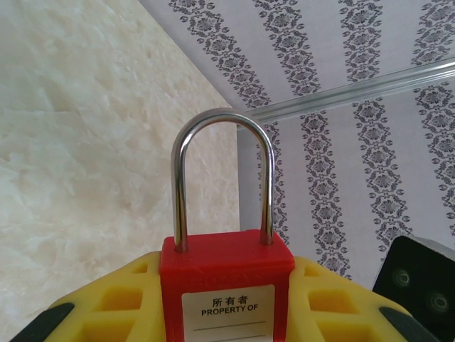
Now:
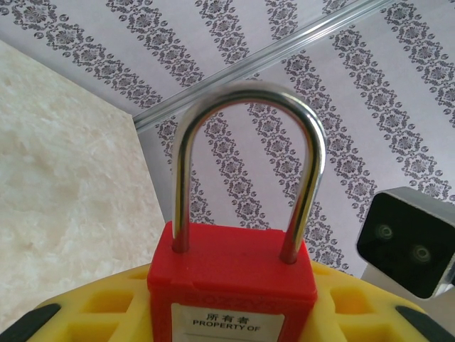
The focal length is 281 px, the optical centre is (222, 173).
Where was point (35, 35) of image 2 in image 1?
[181, 18]
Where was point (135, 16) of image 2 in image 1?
[275, 15]
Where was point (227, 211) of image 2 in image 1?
[305, 233]
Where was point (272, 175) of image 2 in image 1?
[368, 211]
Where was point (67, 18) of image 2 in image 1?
[213, 7]
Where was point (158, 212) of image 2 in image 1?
[236, 211]
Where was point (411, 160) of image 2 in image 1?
out of view
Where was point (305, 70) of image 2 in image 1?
[441, 105]
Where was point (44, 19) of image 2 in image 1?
[193, 5]
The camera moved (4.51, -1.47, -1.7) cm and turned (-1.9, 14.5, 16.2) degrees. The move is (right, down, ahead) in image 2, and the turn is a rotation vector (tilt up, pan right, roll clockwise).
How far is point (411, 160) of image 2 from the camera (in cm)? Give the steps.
Match in image 1: out of view, so can't triangulate
Estimated depth ≈ 63.9 cm
